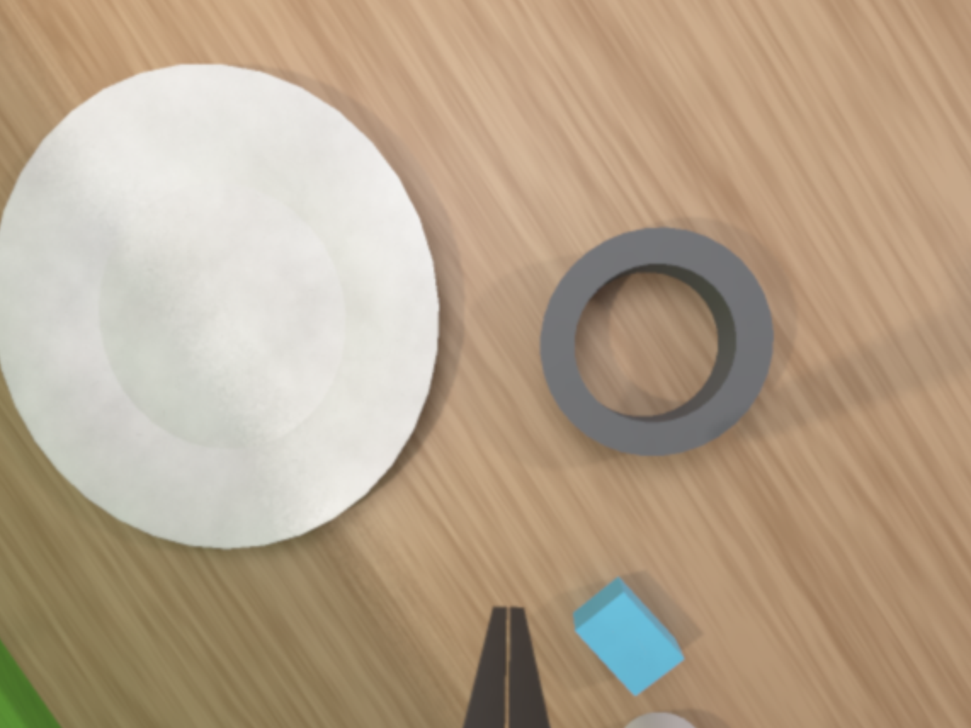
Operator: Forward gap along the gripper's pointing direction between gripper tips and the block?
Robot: 11.1 cm
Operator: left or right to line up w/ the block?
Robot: Right
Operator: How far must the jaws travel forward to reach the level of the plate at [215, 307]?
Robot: 12.8 cm
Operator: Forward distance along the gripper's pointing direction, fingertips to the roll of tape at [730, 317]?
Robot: 9.3 cm
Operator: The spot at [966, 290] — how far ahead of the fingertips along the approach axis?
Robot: 10.5 cm
